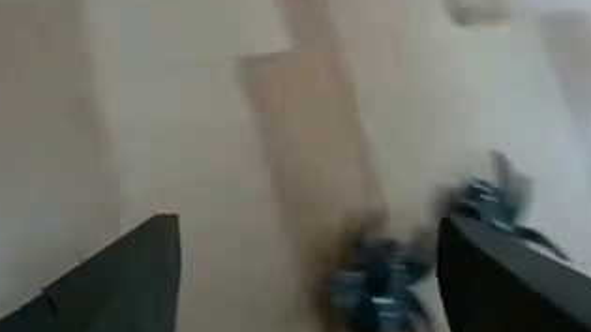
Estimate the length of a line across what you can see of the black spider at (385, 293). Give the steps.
True size ≈ 2.3 cm
Edge pixels: (340, 270), (430, 316)
Size in the image = √((430 − 340)² + (316 − 270)²) = 101 px
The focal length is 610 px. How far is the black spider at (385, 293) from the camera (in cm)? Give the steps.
Distance from the camera = focal length × true size / size in the image = 610 × 2.3 / 101 = 13.9 cm
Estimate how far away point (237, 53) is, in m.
0.135
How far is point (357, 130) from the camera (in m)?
0.138
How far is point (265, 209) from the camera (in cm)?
12.8
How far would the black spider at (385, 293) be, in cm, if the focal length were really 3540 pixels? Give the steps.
Distance from the camera = focal length × true size / size in the image = 3540 × 2.3 / 101 = 80.6 cm
